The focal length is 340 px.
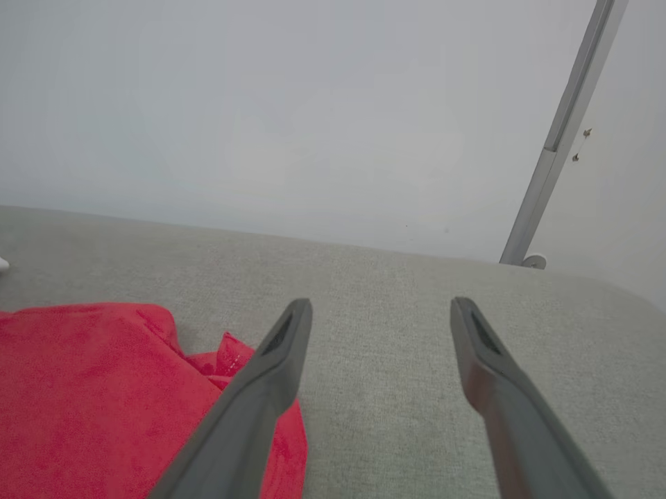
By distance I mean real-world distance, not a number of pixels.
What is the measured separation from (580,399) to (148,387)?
0.280 meters

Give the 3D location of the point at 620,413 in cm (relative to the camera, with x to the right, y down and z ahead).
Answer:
(20.1, 11.6, 21.3)

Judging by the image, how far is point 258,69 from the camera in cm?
45.5

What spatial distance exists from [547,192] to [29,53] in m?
0.776

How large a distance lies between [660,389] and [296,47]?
0.512 meters

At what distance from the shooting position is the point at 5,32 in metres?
0.448

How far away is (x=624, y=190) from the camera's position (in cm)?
51.8

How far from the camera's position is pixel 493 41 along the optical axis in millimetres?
398

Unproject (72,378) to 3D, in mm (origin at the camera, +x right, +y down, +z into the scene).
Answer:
(-151, 75, 211)

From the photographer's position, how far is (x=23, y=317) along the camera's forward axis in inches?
9.82

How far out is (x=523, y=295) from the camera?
321 millimetres

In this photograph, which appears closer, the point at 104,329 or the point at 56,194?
the point at 104,329

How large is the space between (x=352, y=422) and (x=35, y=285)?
279mm

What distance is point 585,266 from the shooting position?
611 mm

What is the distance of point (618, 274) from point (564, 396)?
22.15 inches

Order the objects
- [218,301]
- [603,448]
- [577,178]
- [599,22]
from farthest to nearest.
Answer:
[577,178] → [599,22] → [218,301] → [603,448]

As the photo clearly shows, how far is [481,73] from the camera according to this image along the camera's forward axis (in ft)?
1.384

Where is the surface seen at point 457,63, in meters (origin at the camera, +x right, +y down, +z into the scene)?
(0.160, -0.240, 0.419)

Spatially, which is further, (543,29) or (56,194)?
(56,194)

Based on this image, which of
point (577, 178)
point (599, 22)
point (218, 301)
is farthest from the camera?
point (577, 178)

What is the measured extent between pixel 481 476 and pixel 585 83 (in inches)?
20.29

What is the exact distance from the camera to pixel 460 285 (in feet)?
1.077

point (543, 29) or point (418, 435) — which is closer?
point (418, 435)
